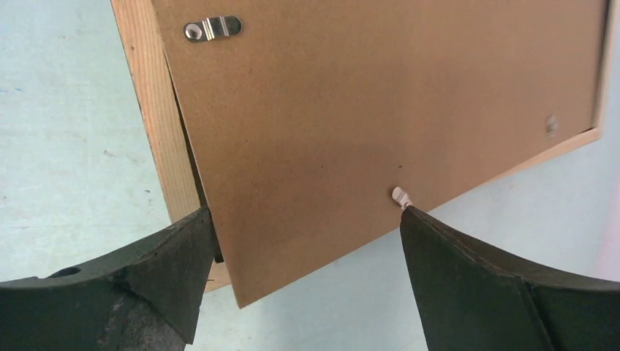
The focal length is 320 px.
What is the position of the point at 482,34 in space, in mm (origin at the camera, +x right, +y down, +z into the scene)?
(120, -99, 219)

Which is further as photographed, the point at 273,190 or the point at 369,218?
the point at 369,218

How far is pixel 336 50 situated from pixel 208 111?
0.07 meters

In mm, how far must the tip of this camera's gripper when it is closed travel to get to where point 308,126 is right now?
44

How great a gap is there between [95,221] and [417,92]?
19.4 cm

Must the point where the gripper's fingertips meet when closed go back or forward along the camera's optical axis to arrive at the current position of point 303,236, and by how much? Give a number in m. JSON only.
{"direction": "forward", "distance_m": 0.026}

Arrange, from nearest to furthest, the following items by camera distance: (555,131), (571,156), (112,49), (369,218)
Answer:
(112,49), (369,218), (555,131), (571,156)

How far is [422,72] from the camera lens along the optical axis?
7.76 inches

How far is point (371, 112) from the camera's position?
18.3 cm

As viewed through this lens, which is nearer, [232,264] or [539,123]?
[232,264]

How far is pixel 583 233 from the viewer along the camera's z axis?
0.43m

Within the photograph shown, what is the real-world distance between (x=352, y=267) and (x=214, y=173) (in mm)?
141

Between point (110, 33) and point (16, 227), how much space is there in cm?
9.8

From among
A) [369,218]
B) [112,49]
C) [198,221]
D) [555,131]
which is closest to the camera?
[198,221]

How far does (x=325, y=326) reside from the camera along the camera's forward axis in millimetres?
240

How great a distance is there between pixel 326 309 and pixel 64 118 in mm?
201

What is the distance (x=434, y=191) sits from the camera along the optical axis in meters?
0.23

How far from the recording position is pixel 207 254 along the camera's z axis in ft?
0.43

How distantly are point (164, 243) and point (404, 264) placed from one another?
21.7 cm

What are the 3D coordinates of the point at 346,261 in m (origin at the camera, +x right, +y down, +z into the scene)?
(0.025, 0.064, 0.236)

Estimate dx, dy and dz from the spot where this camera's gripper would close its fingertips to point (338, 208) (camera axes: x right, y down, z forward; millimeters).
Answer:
(17, 2, 35)

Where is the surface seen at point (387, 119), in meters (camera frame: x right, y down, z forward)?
(0.045, -0.034, 0.190)

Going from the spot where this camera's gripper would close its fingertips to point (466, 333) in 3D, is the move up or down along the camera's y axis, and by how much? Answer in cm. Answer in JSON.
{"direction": "down", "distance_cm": 2.7}

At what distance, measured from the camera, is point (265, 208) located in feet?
0.53

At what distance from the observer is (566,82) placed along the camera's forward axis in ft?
0.96

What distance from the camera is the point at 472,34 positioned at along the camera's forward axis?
214mm
